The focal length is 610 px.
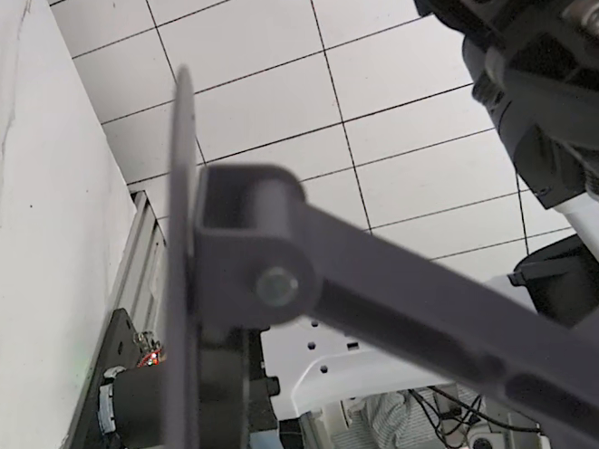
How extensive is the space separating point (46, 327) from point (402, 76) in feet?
1.462

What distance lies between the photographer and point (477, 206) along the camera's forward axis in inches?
30.26

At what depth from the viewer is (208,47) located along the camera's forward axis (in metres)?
0.658

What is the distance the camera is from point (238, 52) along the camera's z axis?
66.4 cm

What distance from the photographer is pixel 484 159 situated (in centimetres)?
74.1

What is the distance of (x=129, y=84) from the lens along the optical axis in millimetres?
669

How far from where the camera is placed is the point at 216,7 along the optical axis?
64.0 centimetres

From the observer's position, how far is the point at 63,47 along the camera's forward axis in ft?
1.949

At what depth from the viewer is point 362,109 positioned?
70.3 centimetres

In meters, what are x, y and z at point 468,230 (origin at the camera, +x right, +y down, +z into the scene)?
(0.187, 0.005, 0.783)

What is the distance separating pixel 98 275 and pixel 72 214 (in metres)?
0.061

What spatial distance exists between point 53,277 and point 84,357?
7.0 cm

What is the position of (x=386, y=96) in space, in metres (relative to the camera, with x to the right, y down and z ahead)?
(0.087, -0.131, 0.698)

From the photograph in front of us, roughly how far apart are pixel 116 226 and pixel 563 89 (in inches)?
21.86

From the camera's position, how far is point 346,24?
2.159ft

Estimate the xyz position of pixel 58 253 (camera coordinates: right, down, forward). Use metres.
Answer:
(-0.202, 0.024, 0.484)
